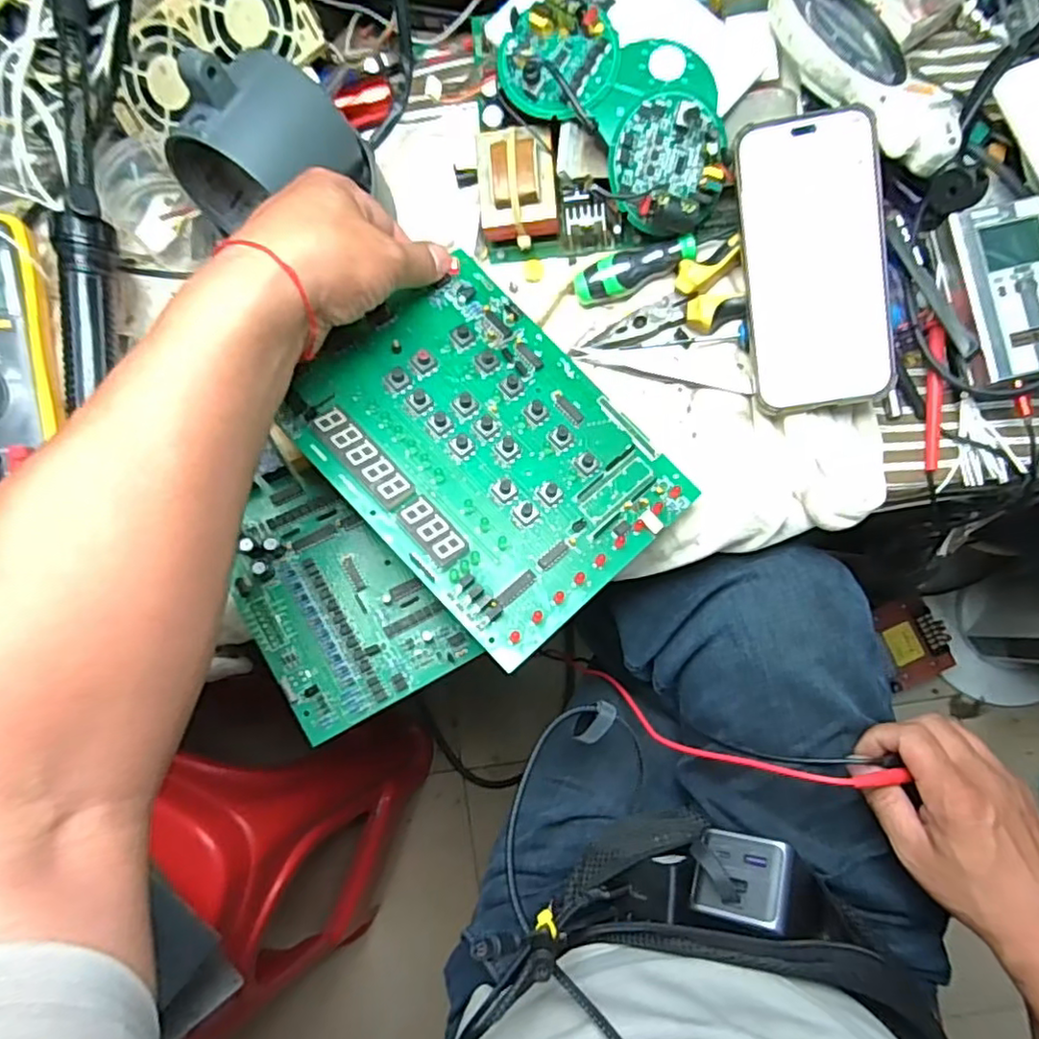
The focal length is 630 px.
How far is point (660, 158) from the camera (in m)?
0.360
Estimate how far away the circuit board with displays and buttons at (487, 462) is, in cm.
36.0
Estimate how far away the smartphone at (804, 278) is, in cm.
36.8
